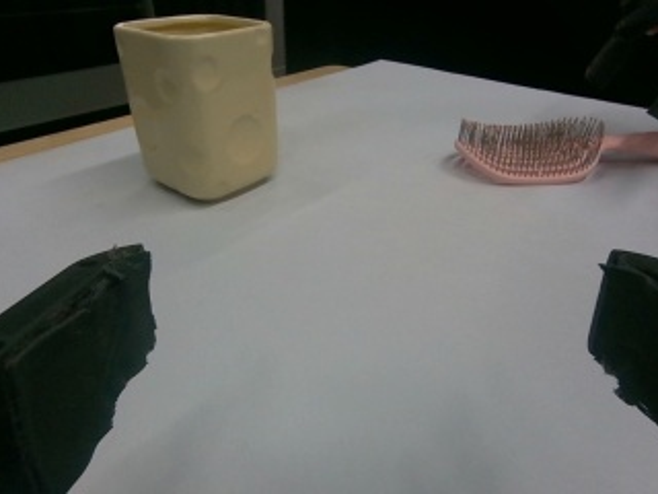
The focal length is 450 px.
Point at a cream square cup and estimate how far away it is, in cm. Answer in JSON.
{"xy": [194, 56], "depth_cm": 25.7}
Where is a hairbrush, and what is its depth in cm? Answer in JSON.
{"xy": [547, 151], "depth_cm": 36.7}
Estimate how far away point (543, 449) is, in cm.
16.7
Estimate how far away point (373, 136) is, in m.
0.434
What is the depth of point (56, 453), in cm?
6.4
